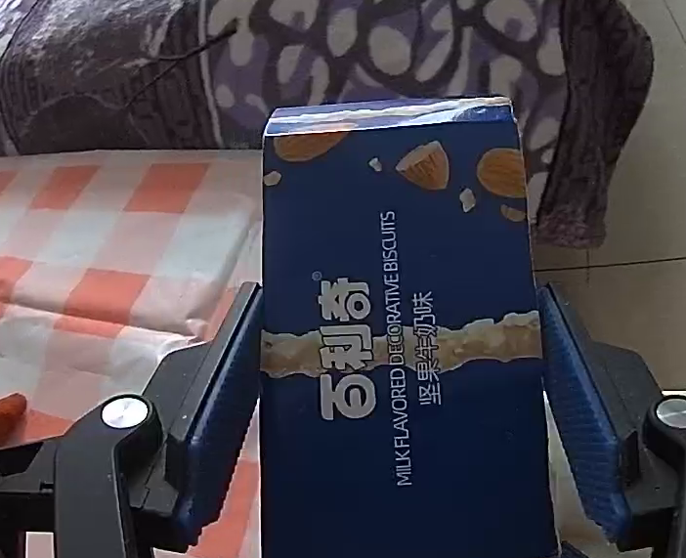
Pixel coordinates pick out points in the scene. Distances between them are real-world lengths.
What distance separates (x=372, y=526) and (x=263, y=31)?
401 millimetres

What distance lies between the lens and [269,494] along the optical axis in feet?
0.355

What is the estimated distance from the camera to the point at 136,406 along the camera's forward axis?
0.276 feet

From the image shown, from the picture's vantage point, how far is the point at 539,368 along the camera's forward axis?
108 mm

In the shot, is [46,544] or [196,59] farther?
[196,59]

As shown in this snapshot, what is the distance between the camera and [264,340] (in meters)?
0.116

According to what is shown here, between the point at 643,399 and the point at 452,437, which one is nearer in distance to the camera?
the point at 643,399

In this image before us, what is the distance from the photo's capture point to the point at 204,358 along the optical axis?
0.325 ft

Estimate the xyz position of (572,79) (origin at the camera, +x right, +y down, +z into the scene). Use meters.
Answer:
(0.166, -0.141, 0.398)

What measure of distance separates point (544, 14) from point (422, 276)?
1.130 feet

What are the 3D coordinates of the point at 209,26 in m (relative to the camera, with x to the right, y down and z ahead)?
(-0.110, -0.194, 0.440)

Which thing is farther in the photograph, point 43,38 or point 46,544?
point 43,38

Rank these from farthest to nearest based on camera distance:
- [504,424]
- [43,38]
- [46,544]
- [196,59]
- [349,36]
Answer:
[43,38] → [196,59] → [349,36] → [46,544] → [504,424]

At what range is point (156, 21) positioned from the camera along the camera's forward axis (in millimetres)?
453

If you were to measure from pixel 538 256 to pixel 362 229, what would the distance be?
552 millimetres

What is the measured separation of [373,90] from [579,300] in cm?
31.9

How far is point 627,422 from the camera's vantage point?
0.078 meters

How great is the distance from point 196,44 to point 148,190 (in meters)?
0.122

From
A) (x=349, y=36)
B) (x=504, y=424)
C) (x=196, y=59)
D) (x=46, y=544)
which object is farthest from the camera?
(x=196, y=59)

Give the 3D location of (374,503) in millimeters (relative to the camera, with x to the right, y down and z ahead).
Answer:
(5, 42, 106)

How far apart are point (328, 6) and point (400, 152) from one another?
332 mm

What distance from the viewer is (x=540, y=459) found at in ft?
0.344

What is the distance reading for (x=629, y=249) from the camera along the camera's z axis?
23.58 inches
